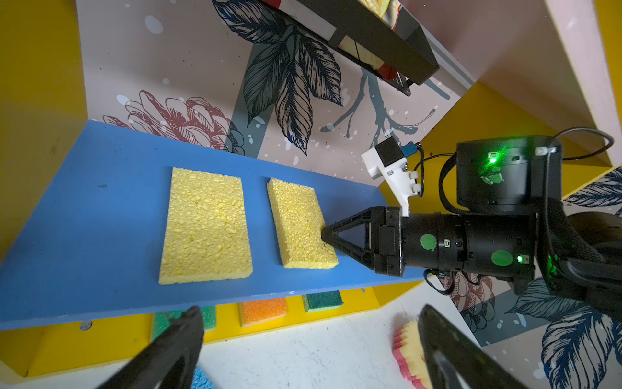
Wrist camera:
Camera distance of the point at 520,367, in mm?

544 mm

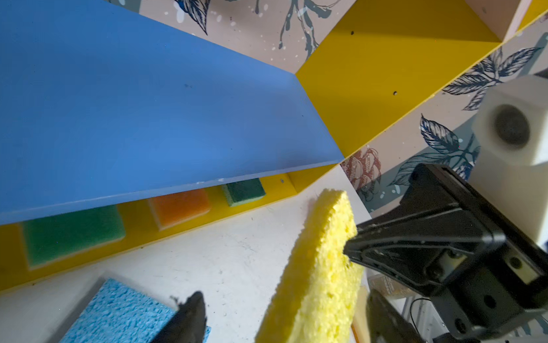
Camera distance of the point at 486,34, in mm?

270 mm

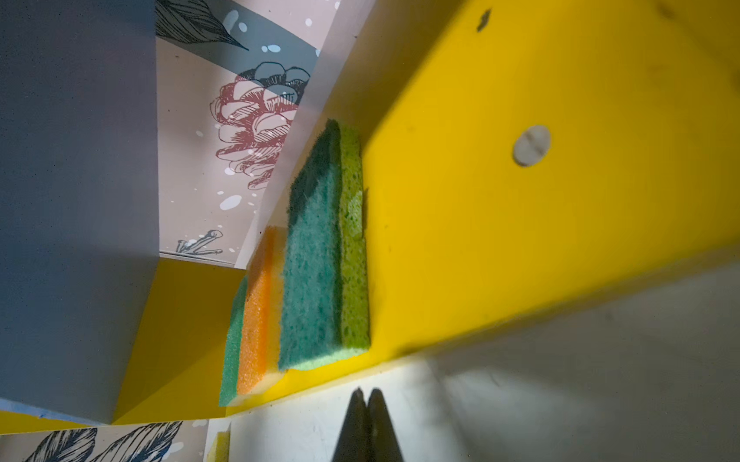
Camera distance of the point at 257,163, in mm?

546 mm

